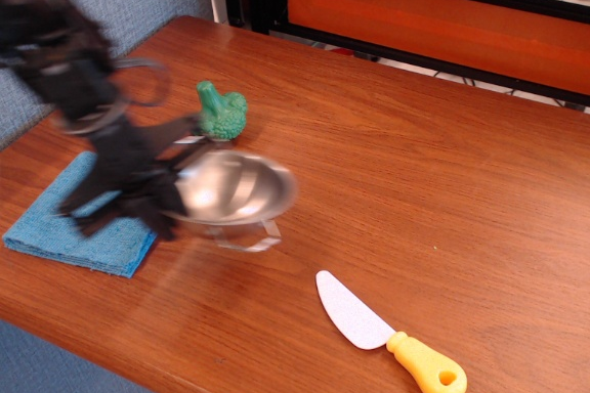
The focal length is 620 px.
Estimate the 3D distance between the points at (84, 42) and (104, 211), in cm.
11.3
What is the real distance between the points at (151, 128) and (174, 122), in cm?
1.6
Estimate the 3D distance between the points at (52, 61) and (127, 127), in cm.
5.3
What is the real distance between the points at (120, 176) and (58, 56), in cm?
7.8
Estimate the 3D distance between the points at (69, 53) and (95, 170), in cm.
8.5
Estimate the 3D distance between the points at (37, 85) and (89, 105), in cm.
2.7
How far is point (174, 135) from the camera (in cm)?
38.0
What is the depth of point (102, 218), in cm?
38.2
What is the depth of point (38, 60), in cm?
31.7
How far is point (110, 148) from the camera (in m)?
0.352
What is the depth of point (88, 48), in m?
0.310
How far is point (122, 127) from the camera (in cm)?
34.9
